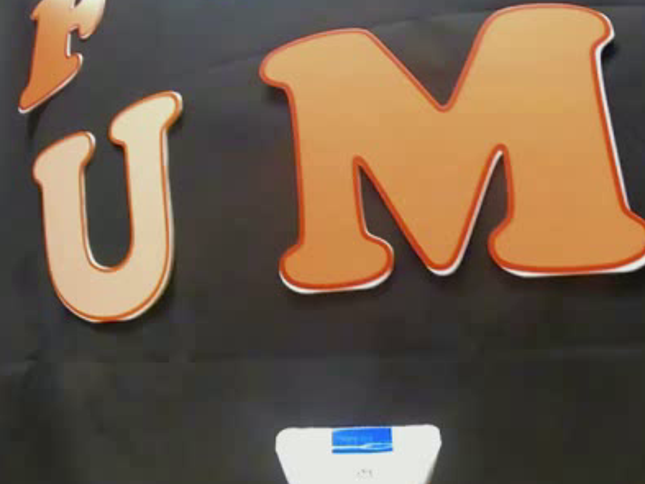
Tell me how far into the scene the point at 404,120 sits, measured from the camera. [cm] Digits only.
48.1
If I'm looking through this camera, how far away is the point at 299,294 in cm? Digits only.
52.2
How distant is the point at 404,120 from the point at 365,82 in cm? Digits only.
6.3
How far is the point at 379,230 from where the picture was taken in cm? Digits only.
48.8
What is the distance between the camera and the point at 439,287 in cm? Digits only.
46.6
